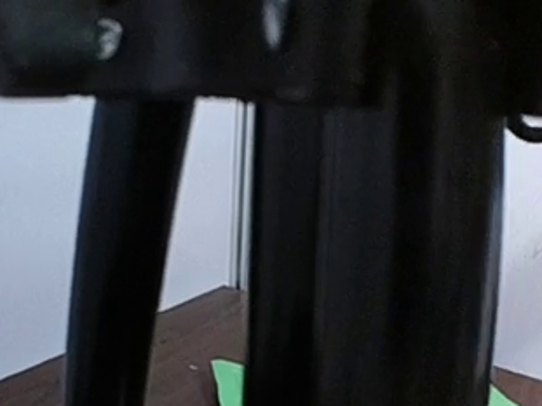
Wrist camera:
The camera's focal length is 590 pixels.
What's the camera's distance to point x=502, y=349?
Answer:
approximately 68.2 centimetres
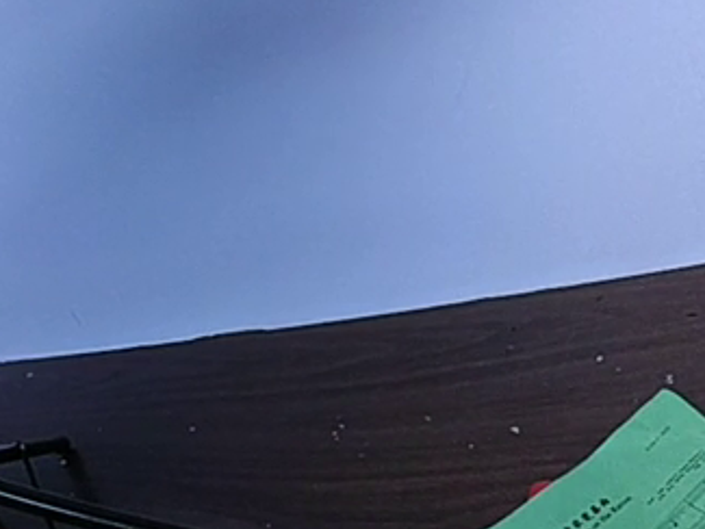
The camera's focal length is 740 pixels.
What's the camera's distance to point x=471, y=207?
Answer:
approximately 59.7 centimetres
